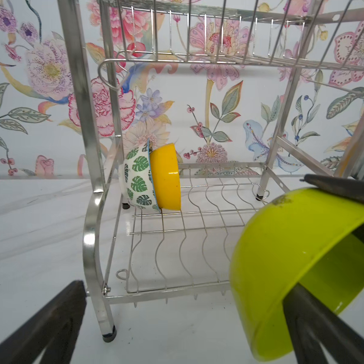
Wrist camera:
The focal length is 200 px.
[request] Distance, the green-leaf bowl seen at [137, 176] to the orange-yellow bowl seen at [166, 176] in cm?
[reply] About 4.3cm.
[request] Which one is less deep in the scene, the surface at [139, 167] or the surface at [28, 168]?
[reply] The surface at [139, 167].
[request] Measure the surface at [175, 314] to the surface at [232, 79], straight line. I need it in cm.
[reply] About 47.3cm.
[request] Would you say the green-leaf bowl seen at [137, 176] sits under 17cm away from the camera? Yes or no?
[reply] No.
[request] camera distance: the surface at [232, 79] less than the orange-yellow bowl seen at [166, 176]? Yes or no?
[reply] No.
[request] Between the surface at [28, 168] and the surface at [20, 239], what's the distance in cm?
[reply] About 25.9cm.
[request] Quick check: how far is the surface at [139, 167] from the surface at [128, 16] in cm?
[reply] About 32.3cm.
[request] Estimate depth: the surface at [300, 146]. I need it in cm.
[reply] About 60.2cm.
